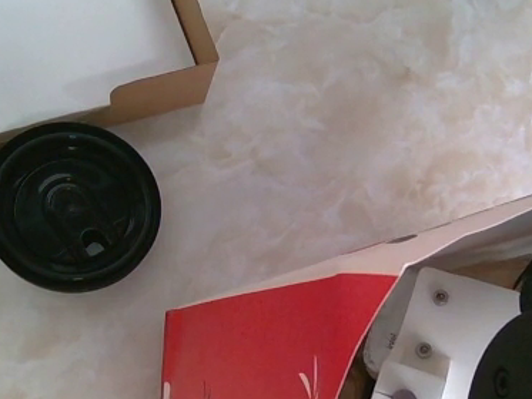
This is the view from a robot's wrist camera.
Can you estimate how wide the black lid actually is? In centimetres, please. 8.9 cm
